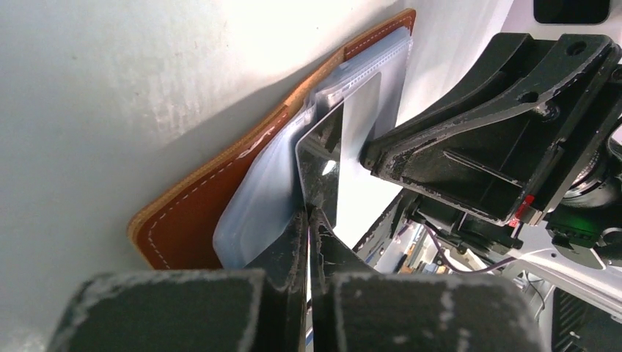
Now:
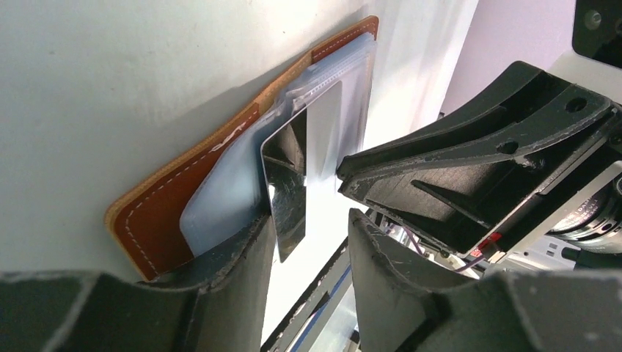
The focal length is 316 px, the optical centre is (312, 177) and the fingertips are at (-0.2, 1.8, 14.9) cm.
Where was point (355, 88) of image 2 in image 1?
[393, 77]
